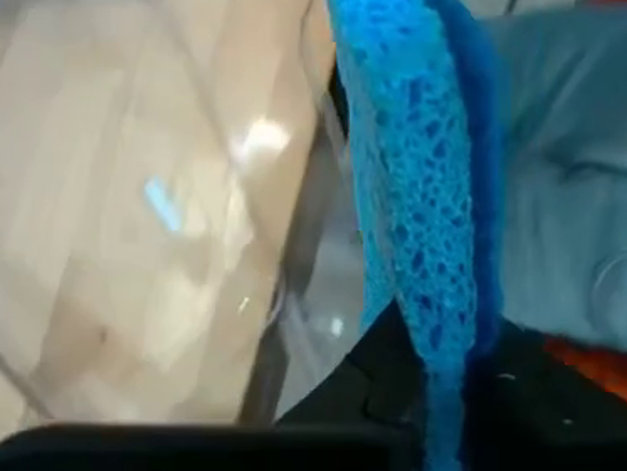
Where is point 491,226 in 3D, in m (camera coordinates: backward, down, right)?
(-0.077, -0.001, 0.026)

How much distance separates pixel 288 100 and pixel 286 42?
0.037 m

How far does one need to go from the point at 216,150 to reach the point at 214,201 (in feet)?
0.099

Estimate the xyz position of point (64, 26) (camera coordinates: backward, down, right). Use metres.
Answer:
(-0.255, -0.095, -0.112)

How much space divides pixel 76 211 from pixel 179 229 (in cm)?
5.9

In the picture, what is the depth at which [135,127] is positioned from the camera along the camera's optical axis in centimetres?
28.9

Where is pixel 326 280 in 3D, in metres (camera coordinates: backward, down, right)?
(-0.405, 0.033, 0.011)

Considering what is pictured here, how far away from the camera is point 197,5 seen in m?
0.301

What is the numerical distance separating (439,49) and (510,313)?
0.726 meters

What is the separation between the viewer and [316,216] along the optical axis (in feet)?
1.307

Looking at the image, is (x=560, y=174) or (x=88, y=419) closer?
(x=88, y=419)

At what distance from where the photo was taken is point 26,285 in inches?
10.41

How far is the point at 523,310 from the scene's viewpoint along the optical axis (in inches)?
28.33

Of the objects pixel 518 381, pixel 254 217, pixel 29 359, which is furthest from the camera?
pixel 254 217

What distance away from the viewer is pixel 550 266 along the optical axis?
66.0 centimetres

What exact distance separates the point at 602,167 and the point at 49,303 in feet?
1.884

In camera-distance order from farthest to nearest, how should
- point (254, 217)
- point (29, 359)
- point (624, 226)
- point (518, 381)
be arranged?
1. point (624, 226)
2. point (254, 217)
3. point (29, 359)
4. point (518, 381)

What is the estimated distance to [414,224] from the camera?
7.6cm

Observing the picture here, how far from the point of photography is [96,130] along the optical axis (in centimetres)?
27.4

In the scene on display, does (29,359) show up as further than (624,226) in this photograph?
No

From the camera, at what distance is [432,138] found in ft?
0.247

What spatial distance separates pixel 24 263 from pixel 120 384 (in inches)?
3.45

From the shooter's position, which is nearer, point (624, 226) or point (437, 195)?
point (437, 195)
